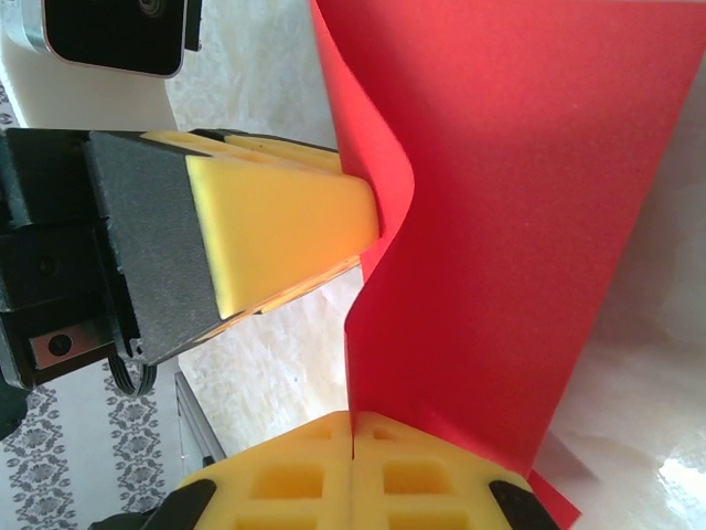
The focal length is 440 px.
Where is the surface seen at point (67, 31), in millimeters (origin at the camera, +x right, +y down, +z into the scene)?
(-68, -56, 102)

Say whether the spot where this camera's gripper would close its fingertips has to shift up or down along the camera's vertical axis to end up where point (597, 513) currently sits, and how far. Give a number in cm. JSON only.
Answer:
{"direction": "down", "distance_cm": 2.8}

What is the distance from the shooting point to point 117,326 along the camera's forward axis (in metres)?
0.113

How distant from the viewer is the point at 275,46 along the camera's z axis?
0.246m

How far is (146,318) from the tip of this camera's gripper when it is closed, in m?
0.052

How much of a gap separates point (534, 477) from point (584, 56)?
110mm

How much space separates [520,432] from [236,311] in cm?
8.4

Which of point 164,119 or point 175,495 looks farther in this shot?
point 164,119

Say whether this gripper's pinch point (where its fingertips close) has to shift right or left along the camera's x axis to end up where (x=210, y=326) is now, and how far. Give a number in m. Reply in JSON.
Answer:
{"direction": "left", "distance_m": 0.028}

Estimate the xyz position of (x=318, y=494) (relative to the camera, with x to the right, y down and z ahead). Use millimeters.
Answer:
(-6, 36, 70)

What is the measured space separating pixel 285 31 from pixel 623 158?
201 millimetres

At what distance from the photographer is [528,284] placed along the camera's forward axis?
0.106m

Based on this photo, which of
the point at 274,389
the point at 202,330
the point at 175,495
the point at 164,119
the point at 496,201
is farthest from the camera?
the point at 274,389

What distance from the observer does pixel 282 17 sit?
0.233 metres

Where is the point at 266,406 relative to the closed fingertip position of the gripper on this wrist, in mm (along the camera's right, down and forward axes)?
(-66, 68, 232)

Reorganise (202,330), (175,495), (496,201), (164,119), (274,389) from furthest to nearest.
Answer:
(274,389), (164,119), (496,201), (202,330), (175,495)

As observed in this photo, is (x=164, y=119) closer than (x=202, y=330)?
No

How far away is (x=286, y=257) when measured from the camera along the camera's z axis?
0.276 feet

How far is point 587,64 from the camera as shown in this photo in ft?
0.301

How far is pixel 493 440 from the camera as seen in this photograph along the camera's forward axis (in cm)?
11.7

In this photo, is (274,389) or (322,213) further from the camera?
(274,389)

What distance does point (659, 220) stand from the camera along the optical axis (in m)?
0.093

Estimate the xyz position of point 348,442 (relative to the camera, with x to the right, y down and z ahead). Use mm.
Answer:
(-1, 30, 75)

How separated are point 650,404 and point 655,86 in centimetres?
6.9

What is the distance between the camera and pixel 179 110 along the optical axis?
1.538 feet

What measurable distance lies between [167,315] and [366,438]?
1.87 inches

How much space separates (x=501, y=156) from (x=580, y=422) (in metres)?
0.072
